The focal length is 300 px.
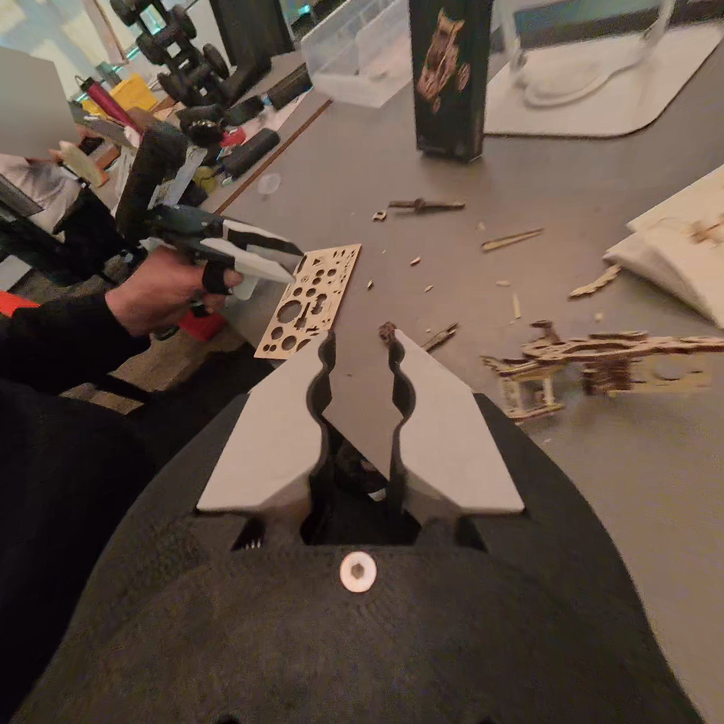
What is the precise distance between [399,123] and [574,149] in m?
0.284

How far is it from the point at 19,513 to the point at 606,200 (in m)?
0.469

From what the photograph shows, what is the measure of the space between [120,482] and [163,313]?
214mm

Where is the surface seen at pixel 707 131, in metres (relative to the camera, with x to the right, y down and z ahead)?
(0.296, -0.198, 0.260)

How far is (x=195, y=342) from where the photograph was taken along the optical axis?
5.544 ft

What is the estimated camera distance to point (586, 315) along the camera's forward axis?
0.750 feet

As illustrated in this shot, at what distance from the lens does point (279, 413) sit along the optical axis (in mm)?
86

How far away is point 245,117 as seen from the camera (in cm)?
72.9

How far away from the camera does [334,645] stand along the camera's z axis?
0.042 m

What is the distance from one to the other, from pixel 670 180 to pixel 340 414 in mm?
340

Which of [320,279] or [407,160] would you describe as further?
[407,160]

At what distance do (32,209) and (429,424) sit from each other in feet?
6.272

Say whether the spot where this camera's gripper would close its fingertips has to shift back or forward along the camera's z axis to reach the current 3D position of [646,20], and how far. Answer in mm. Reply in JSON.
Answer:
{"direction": "forward", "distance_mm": 208}

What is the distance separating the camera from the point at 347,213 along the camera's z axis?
42.3 cm

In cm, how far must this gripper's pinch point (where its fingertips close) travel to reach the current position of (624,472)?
17.3

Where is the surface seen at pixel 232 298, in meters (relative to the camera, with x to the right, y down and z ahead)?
(-0.188, -0.093, 0.440)

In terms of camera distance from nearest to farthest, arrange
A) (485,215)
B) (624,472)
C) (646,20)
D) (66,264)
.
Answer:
1. (624,472)
2. (485,215)
3. (646,20)
4. (66,264)

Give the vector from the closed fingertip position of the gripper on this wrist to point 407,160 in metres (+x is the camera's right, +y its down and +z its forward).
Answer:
(0.063, -0.267, 0.272)

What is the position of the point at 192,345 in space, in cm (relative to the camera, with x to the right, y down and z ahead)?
(-94.1, -9.1, 168.6)

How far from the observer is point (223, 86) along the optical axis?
94.5 centimetres

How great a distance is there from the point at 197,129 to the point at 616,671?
0.965m

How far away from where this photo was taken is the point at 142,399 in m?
0.695

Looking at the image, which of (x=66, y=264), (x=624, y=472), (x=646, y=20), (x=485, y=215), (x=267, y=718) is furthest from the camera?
(x=66, y=264)

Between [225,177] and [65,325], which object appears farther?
[225,177]

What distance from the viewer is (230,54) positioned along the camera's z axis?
4.553ft

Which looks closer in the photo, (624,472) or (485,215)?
(624,472)

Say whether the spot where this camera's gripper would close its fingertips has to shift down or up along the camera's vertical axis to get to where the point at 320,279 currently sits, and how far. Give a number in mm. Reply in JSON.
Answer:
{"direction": "up", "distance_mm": 87}
